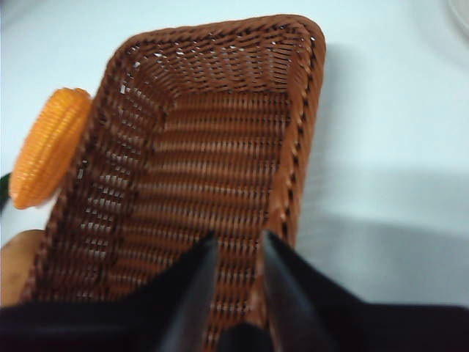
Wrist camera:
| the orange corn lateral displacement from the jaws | 18.4 cm left. |
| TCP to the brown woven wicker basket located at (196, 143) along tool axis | 17.7 cm. |
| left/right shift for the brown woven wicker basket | 4.0 cm left. |
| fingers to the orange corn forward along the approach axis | 19.1 cm. |
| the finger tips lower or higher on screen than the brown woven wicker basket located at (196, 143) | Lower. |
